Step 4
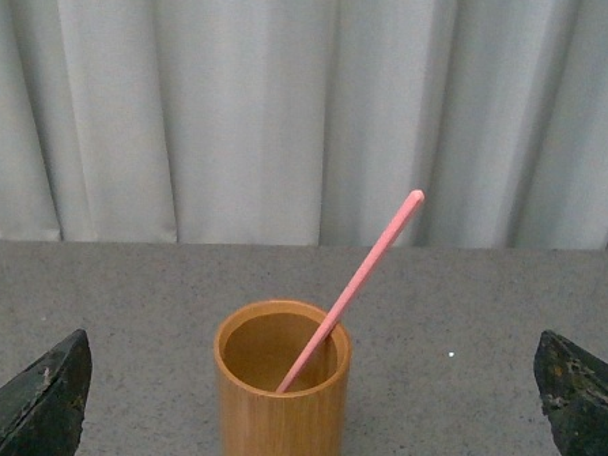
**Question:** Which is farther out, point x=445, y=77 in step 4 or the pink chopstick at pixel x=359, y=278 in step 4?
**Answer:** point x=445, y=77 in step 4

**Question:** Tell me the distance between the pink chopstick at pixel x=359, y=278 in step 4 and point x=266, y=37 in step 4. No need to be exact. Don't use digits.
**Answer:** thirty centimetres

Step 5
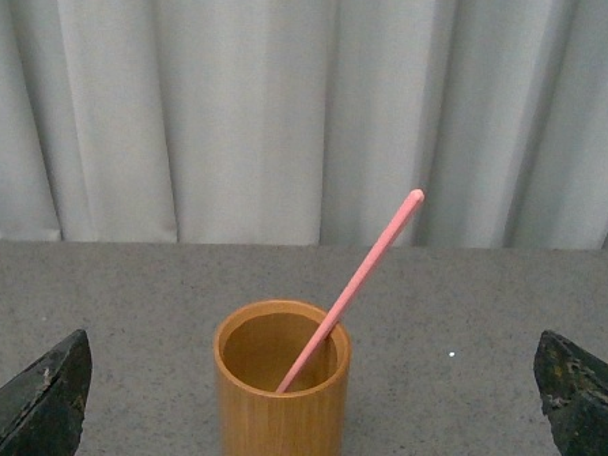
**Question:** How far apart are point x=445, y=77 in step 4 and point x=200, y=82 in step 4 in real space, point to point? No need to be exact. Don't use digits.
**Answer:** twenty-six centimetres

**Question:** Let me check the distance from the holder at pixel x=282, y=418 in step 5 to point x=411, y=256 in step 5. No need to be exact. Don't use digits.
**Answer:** thirty-seven centimetres

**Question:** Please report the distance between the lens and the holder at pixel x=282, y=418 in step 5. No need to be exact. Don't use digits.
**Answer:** thirty centimetres

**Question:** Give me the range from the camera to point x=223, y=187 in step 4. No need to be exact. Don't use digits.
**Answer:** sixty-two centimetres

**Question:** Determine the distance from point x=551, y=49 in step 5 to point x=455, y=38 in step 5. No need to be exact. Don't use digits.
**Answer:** nine centimetres

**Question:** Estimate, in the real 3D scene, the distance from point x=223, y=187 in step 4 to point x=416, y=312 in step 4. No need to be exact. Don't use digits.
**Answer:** twenty-five centimetres

